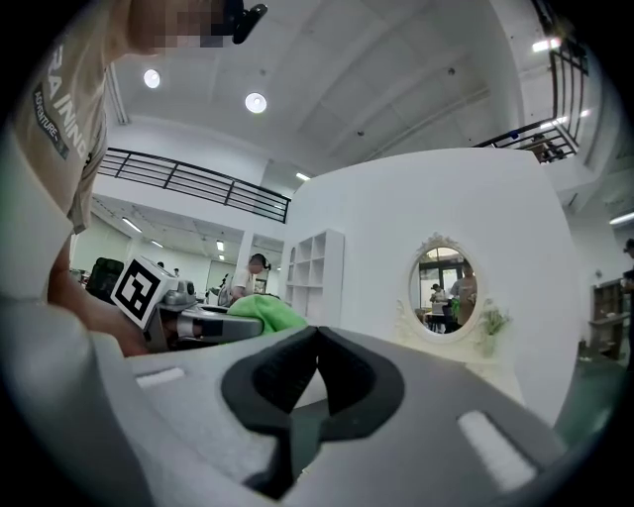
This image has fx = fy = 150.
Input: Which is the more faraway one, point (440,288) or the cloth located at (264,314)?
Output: point (440,288)
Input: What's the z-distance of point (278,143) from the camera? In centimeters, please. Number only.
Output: 413
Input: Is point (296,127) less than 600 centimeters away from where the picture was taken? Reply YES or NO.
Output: YES
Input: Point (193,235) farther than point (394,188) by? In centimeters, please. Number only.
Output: 228
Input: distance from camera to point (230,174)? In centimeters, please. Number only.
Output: 342
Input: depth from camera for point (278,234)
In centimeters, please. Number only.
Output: 365
